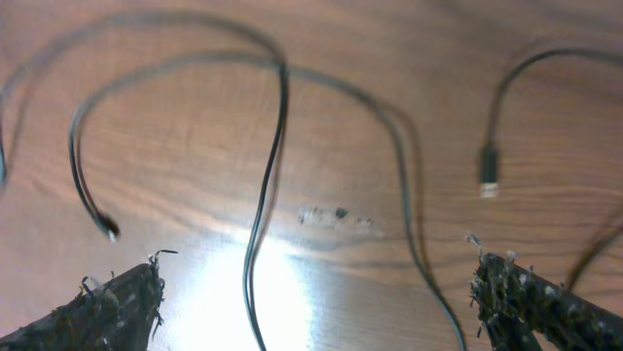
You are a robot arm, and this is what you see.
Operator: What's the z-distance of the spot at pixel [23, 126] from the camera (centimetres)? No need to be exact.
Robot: 36 cm
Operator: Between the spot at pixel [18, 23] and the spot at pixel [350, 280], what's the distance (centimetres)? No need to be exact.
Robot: 46 cm
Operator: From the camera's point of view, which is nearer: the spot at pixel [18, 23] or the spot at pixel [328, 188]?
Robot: The spot at pixel [328, 188]
